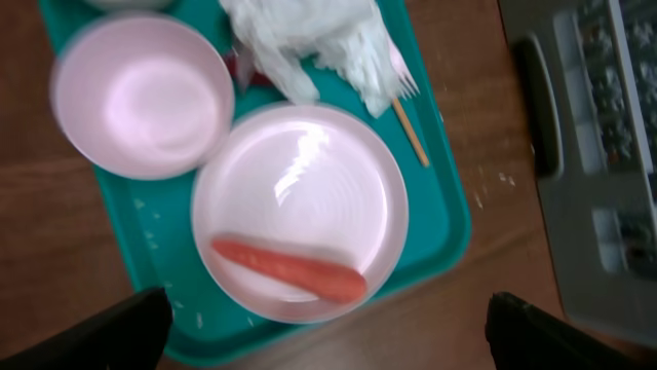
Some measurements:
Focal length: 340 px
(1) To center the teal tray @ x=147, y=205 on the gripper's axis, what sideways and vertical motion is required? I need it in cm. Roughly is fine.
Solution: 15 cm left and 7 cm down
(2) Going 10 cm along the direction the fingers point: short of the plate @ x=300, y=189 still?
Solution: yes
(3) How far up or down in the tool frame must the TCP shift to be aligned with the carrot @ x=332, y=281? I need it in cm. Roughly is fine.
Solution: 12 cm down
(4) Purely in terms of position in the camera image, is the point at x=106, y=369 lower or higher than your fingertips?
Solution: lower
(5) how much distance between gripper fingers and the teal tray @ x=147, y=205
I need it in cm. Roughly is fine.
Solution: 24 cm
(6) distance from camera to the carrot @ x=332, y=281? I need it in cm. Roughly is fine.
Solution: 28 cm
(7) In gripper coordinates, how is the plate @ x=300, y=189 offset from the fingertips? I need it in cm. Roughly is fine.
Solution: 3 cm left, 6 cm down and 20 cm forward
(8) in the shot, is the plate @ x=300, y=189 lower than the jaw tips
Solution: no
